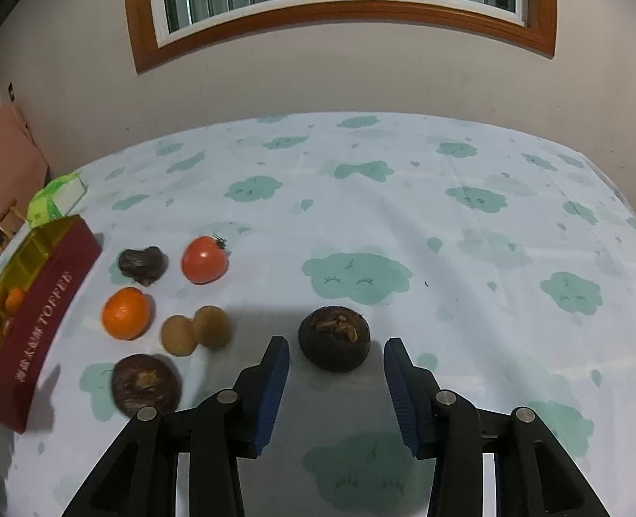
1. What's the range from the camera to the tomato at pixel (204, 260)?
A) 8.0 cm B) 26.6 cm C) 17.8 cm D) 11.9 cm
C) 17.8 cm
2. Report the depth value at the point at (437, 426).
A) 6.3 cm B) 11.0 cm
A) 6.3 cm
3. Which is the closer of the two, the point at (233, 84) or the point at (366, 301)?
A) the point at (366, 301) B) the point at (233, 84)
A) the point at (366, 301)
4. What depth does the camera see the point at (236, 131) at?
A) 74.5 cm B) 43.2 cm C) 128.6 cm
B) 43.2 cm
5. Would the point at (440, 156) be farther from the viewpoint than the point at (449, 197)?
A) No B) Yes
B) Yes
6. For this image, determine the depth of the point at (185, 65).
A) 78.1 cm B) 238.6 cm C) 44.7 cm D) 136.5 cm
A) 78.1 cm
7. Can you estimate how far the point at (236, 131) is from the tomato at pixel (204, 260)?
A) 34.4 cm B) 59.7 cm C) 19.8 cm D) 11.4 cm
A) 34.4 cm
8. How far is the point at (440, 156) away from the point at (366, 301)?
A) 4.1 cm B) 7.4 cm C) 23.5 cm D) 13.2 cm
C) 23.5 cm
